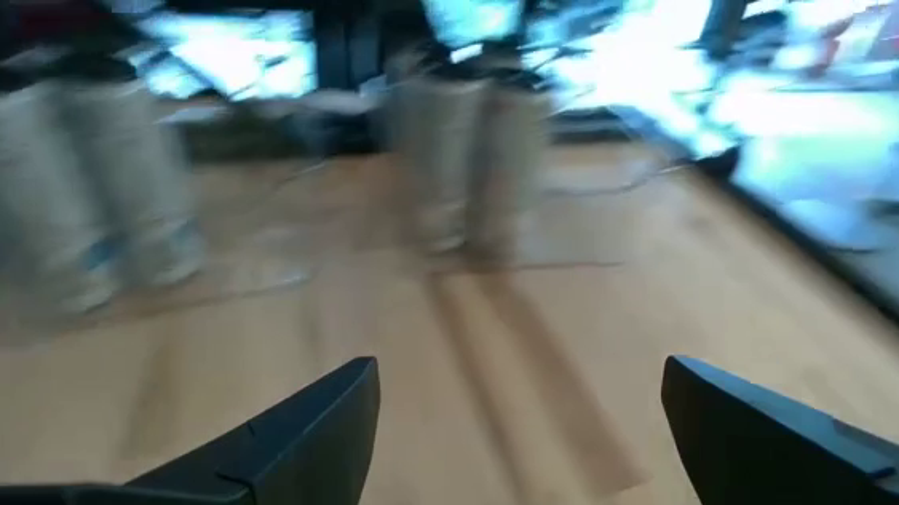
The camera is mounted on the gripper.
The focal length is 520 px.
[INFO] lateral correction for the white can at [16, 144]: left
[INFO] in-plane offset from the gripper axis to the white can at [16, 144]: left 27.0 cm; up 3.1 cm
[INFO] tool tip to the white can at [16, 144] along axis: 20.0 cm
